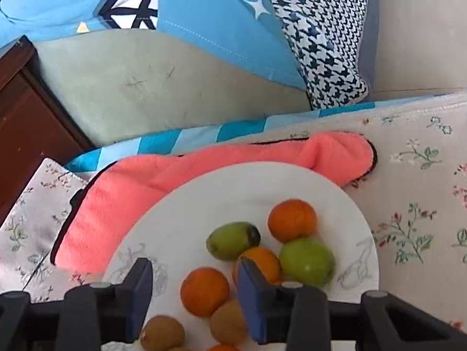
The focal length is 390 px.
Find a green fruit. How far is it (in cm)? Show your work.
Pixel: (232, 239)
Edge pixels: (210, 253), (254, 226)
Size in pixels = sqrt((254 - 210)^2 + (253 - 226)^2) = 52 px
Physical size: about 3.5 cm
Distance from the camera = focal length * physical size / size in pixels = 390 * 3.5 / 52 = 26.2 cm
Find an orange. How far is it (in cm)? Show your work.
Pixel: (203, 291)
Edge pixels: (185, 308), (222, 273)
Size in pixels = sqrt((222 - 185)^2 + (308 - 273)^2) = 51 px
Physical size: about 3.3 cm
Distance from the camera = focal length * physical size / size in pixels = 390 * 3.3 / 51 = 25.2 cm
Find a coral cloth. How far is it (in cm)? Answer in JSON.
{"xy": [119, 196], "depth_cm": 35.7}
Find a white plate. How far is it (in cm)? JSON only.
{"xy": [171, 234], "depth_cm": 30.9}
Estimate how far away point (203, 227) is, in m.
0.302
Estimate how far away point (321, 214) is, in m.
0.250
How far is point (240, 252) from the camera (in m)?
0.249
